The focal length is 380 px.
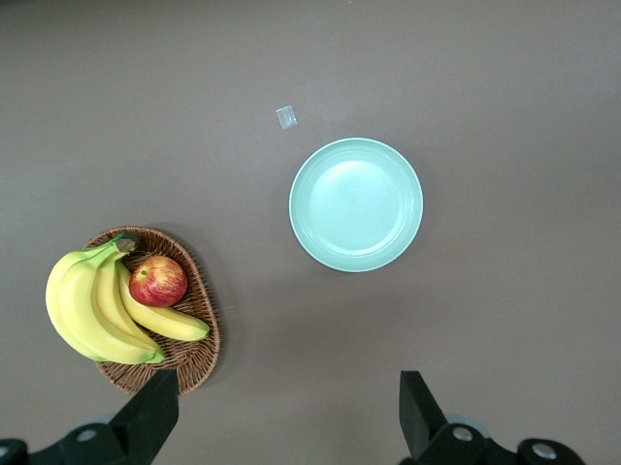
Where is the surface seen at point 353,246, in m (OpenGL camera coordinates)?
(0.062, -0.015, -0.581)

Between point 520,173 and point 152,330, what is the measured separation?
0.616 m

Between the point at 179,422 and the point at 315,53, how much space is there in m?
0.628

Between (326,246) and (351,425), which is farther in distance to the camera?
(351,425)

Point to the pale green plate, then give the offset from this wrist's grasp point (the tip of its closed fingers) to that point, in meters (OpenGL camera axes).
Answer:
[357, 203], offset (0.077, 0.112, -0.409)

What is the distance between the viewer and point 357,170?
0.567 m

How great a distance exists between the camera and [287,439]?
2.063 feet

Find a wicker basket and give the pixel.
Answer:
[198, 349]

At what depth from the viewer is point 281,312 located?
0.600 meters

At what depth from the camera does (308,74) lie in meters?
0.550

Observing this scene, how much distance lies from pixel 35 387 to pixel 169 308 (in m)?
0.289

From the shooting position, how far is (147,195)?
1.885 feet

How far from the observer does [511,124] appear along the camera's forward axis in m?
0.559

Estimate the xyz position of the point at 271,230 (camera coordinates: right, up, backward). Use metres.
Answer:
(-0.065, 0.010, -0.583)

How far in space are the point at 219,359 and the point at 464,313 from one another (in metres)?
0.401

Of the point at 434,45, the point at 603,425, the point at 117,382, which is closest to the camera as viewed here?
the point at 434,45

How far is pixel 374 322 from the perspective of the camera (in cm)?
60.0

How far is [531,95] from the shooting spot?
55.3cm
